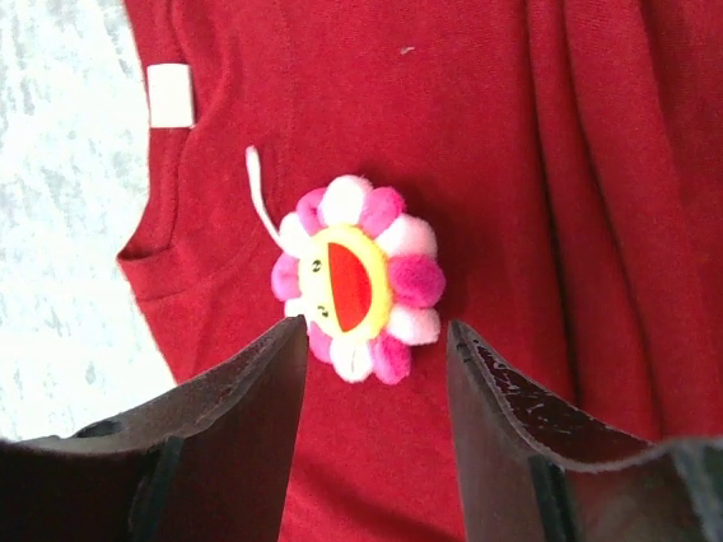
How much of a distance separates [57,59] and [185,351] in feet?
0.558

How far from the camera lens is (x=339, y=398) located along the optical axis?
21.3 centimetres

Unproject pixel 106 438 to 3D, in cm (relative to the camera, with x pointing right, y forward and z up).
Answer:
(-3.3, 7.3, -2.2)

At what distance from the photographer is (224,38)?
221mm

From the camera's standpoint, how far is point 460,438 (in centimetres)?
12.0

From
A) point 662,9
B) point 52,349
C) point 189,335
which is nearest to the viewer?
point 662,9

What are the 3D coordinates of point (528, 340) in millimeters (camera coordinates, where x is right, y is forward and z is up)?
(49, 157, -20)

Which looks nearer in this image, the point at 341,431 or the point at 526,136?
the point at 526,136

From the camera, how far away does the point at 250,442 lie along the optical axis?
9.6cm

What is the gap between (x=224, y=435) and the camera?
0.271ft

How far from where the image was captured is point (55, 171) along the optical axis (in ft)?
1.003

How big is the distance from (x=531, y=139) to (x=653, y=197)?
3.6 centimetres

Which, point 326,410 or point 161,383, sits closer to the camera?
point 326,410

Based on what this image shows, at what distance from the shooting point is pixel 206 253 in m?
0.238

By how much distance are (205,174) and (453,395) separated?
0.151 metres

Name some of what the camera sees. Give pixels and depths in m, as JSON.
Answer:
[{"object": "brooch", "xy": [360, 279], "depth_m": 0.178}]

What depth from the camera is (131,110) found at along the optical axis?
264 millimetres

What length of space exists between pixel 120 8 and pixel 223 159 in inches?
3.91
